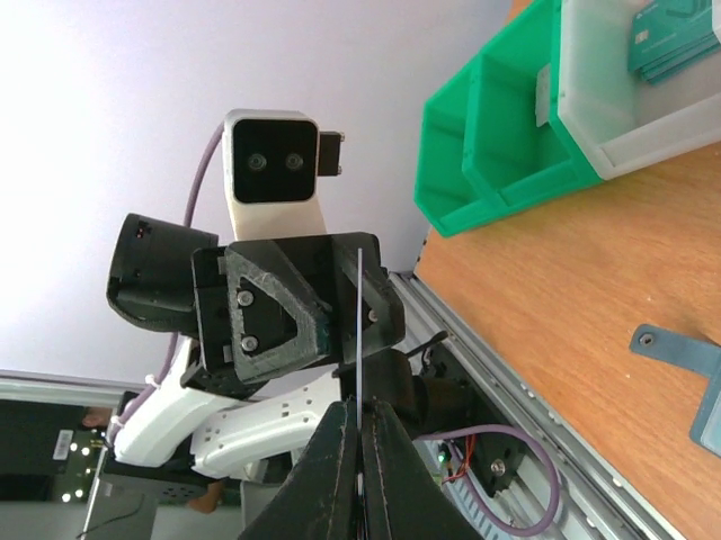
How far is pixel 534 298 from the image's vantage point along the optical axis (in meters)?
0.45

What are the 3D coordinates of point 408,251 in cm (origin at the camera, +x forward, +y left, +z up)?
(76.9, -8.8, 2.6)

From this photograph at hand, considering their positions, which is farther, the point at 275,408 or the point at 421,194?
the point at 421,194

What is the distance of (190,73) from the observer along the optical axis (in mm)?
580

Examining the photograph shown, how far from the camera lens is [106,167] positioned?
0.59 metres

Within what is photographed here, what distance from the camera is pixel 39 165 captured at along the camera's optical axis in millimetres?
571

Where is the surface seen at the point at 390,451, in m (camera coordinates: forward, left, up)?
(0.069, -0.005, -0.029)

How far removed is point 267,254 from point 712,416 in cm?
28.6

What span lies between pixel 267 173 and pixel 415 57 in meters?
0.52

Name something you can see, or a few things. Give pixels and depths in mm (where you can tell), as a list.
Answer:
- clear whitish tray [614, 113]
- green tray [496, 158]: 461 mm

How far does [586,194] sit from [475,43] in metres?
0.37

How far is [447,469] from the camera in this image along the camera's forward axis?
0.48 metres

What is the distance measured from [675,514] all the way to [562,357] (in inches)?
5.45

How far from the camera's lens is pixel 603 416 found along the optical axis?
0.35m

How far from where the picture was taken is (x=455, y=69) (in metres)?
0.67

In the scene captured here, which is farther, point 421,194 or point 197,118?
point 197,118

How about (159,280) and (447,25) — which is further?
(447,25)

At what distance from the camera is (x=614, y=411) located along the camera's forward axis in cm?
34.0
